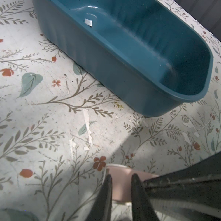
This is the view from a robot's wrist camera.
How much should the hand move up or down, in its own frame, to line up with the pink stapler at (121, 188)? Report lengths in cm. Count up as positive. -0.6
